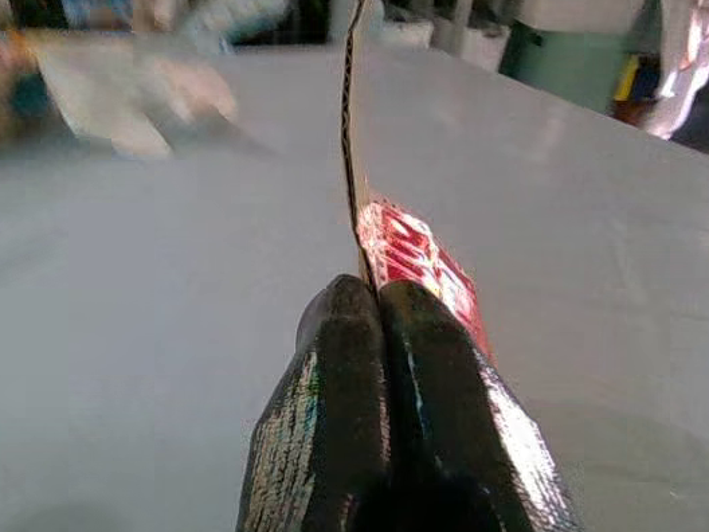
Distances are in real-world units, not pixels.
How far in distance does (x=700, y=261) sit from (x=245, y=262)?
291 millimetres

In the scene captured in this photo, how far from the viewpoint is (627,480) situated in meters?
0.211

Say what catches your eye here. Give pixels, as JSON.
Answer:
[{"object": "flat red-and-gold wrapper", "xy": [407, 251]}]

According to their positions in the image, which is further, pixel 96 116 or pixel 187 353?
pixel 96 116

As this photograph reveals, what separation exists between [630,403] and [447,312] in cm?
20.3

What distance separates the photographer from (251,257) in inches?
11.44

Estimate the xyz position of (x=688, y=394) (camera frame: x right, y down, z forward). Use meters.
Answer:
(0.150, 0.058, 0.255)

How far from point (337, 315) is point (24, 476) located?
6.09 inches

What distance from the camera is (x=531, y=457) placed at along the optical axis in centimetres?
6.2

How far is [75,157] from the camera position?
353 mm

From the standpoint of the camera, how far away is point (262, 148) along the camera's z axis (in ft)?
1.328

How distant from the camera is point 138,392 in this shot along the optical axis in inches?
8.15

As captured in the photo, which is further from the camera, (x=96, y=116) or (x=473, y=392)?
(x=96, y=116)

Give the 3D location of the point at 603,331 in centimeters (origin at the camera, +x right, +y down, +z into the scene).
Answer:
(12.6, 3.3, 28.6)

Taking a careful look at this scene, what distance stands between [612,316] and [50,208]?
31.6cm

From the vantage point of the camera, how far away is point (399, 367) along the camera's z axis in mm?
70

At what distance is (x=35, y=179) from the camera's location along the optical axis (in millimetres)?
325

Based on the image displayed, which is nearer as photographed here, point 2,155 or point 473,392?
point 473,392
